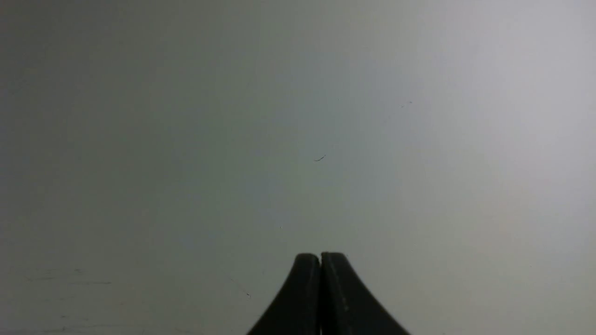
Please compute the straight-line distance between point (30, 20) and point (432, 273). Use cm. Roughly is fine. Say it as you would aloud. ninety-three centimetres
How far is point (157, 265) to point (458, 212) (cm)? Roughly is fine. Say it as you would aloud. fifty-nine centimetres
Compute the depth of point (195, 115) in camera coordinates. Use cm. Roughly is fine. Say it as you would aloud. eighty-two centimetres
